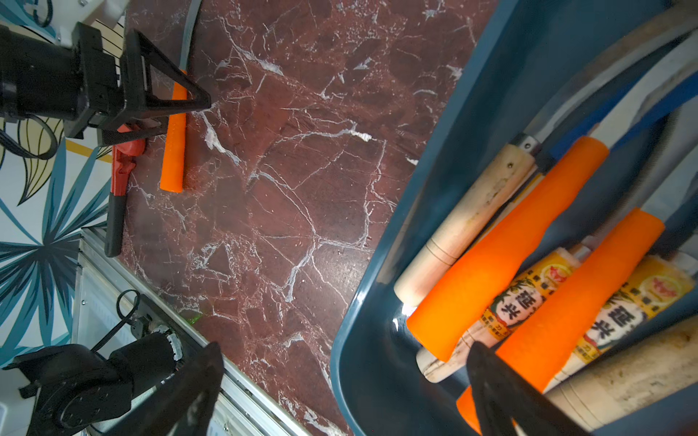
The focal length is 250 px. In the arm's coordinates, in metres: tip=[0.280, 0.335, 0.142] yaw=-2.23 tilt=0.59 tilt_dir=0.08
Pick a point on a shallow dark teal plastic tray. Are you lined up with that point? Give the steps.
Shallow dark teal plastic tray: pixel (539, 41)
Spot straight below the gripper: (400, 278)
Gap right in the picture ~ 0.085 m
Gap up in the picture ~ 0.152 m
Picture right, in the arm's axes = (cos(yaw), sin(yaw)) = (cos(-2.23), sin(-2.23)) = (-0.612, -0.790)
Picture up, in the arm's axes = (-sin(yaw), cos(yaw)) = (0.790, -0.612)
Move = gap right * picture right + gap up * picture up = 0.085 * (-0.612, -0.790) + 0.152 * (0.790, -0.612) = (0.068, -0.160) m
New position = tip + move = (0.280, 0.335) + (0.068, -0.160) = (0.348, 0.175) m
Length of the move = sqrt(0.068**2 + (-0.160)**2) = 0.174 m
Lined up (within 0.02 m)? 0.174 >= 0.02, so no
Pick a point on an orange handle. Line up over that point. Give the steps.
Orange handle: pixel (481, 274)
Spot straight below the gripper: (400, 278)
Gap right in the picture ~ 0.053 m
Gap up in the picture ~ 0.017 m
Picture right, in the arm's axes = (cos(yaw), sin(yaw)) = (cos(-2.23), sin(-2.23)) = (-0.612, -0.790)
Picture up, in the arm's axes = (-sin(yaw), cos(yaw)) = (0.790, -0.612)
Move = gap right * picture right + gap up * picture up = 0.053 * (-0.612, -0.790) + 0.017 * (0.790, -0.612) = (-0.019, -0.052) m
New position = tip + move = (0.280, 0.335) + (-0.019, -0.052) = (0.261, 0.283) m
Length of the move = sqrt((-0.019)**2 + (-0.052)**2) = 0.055 m
Lined up before moving (within 0.02 m)? 0.055 >= 0.02, so no
